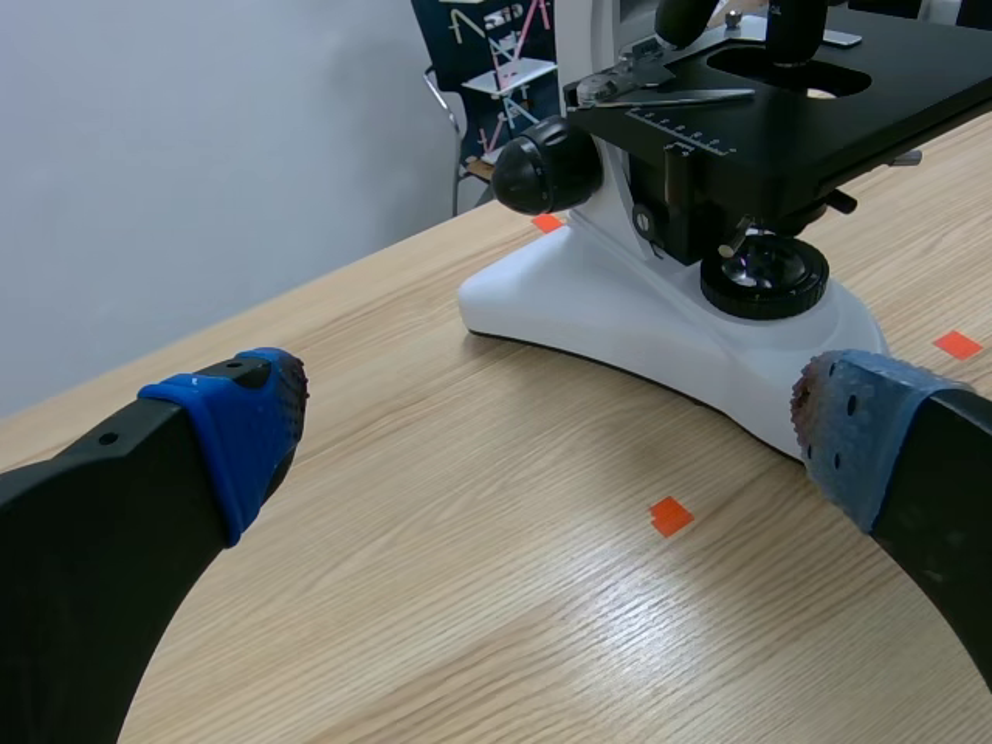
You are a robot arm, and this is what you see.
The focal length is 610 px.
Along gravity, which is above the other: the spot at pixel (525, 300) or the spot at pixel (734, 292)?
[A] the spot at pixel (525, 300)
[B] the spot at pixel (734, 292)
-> [B] the spot at pixel (734, 292)
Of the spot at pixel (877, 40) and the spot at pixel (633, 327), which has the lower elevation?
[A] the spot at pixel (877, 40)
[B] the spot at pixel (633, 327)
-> [B] the spot at pixel (633, 327)
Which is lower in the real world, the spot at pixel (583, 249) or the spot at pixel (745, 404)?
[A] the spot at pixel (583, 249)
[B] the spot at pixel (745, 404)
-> [B] the spot at pixel (745, 404)
